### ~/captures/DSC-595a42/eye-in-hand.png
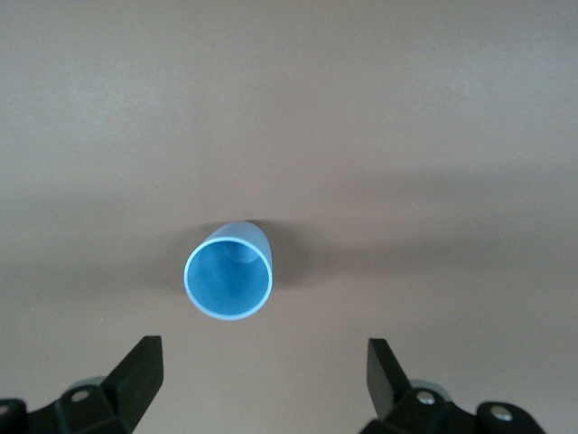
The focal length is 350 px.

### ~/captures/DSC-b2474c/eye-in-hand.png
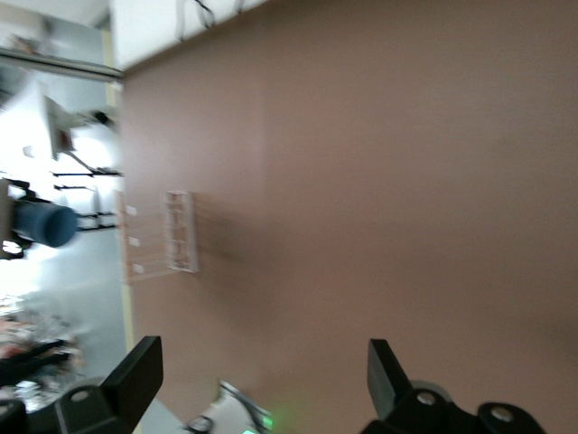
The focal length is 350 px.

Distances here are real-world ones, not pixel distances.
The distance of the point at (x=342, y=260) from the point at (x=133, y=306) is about 42 inches.
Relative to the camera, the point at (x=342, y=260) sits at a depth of 26 inches.
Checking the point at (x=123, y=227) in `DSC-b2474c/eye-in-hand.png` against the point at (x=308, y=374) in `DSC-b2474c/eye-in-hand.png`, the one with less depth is the point at (x=308, y=374) in `DSC-b2474c/eye-in-hand.png`.
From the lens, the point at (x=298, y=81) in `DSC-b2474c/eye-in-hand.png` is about 27 inches away.
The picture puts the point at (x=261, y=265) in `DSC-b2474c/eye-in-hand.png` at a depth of 32 inches.
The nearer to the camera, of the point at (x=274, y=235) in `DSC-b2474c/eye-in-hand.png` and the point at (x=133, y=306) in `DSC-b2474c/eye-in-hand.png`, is the point at (x=274, y=235) in `DSC-b2474c/eye-in-hand.png`.
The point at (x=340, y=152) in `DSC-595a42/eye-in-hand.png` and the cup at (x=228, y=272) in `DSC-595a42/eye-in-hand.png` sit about 7 inches from each other.
